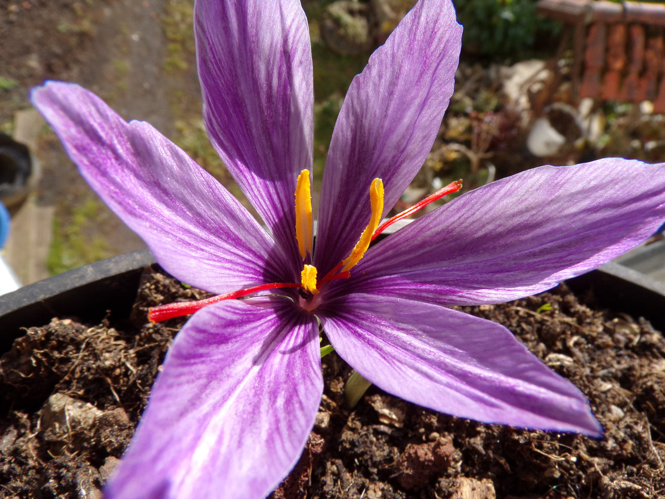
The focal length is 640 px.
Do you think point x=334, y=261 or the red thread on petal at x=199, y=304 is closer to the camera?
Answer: The red thread on petal at x=199, y=304.
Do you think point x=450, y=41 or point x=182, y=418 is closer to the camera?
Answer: Point x=182, y=418.
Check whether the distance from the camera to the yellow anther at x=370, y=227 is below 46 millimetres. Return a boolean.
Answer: False
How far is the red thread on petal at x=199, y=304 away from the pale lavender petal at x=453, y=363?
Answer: 36 millimetres.
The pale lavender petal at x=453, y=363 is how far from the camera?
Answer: 85 millimetres.
